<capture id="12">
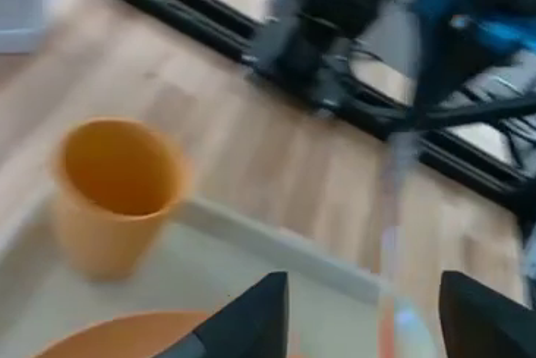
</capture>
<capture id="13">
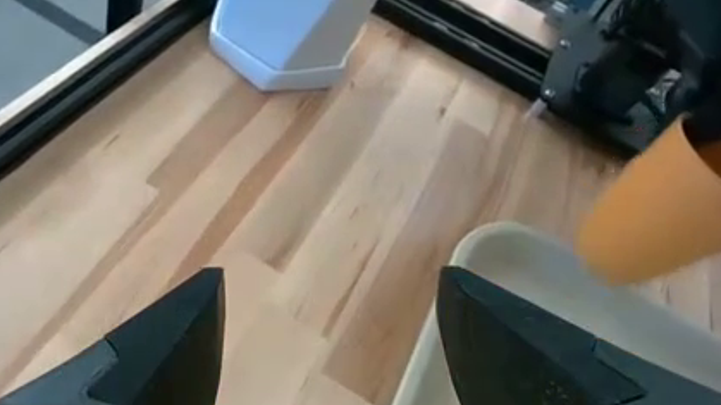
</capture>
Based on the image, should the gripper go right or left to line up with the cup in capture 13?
right

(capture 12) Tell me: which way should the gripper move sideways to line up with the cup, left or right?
left

